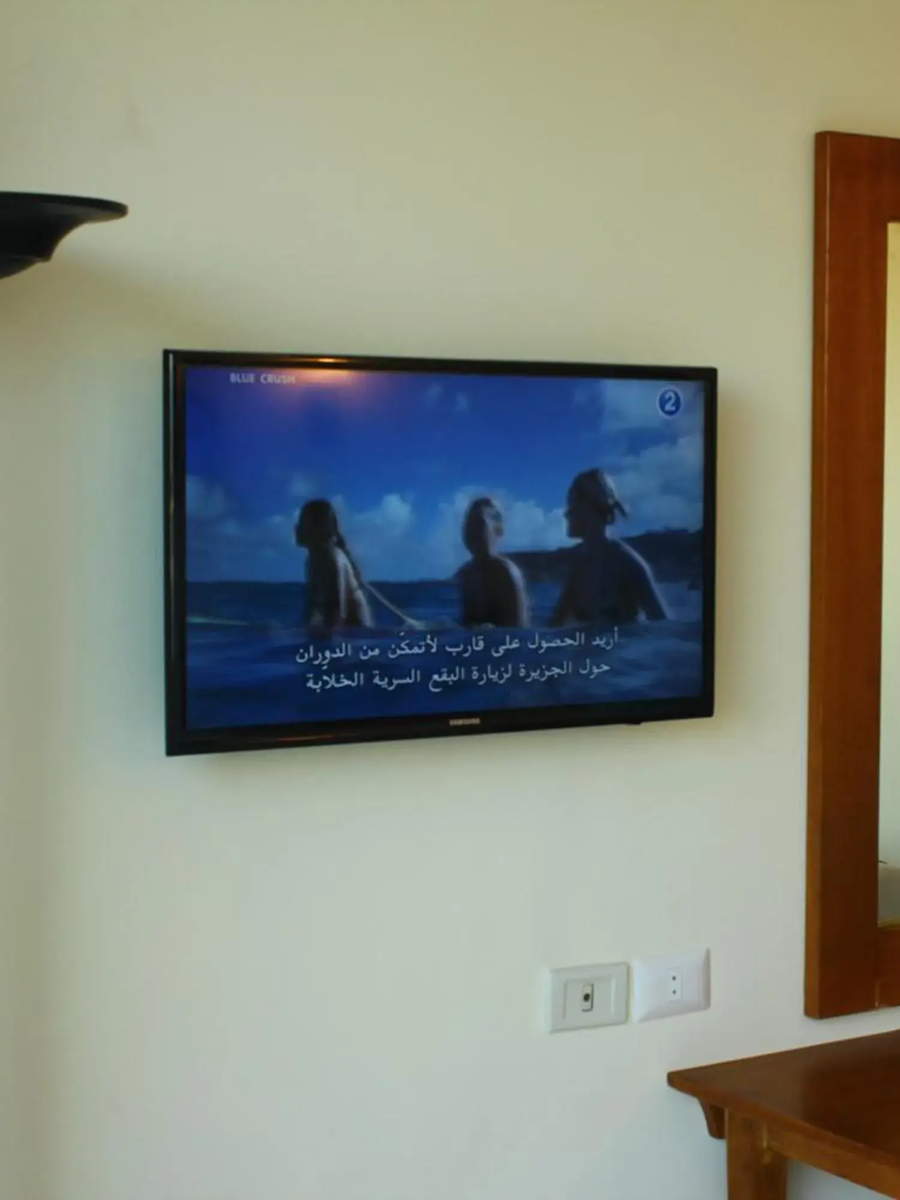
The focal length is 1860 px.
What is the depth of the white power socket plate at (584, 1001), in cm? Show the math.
Edge pixels: (549, 996), (629, 996)
Actual size: about 10.3 cm
Apparent size = 629 - 549 = 80 px
Distance = focal length * actual size / apparent size = 1860 * 10.3 / 80 = 239.5 cm
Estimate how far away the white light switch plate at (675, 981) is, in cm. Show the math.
Edge pixels: (631, 985), (710, 985)
Actual size: about 10.4 cm
Apparent size = 710 - 631 = 79 px
Distance = focal length * actual size / apparent size = 1860 * 10.4 / 79 = 244.9 cm
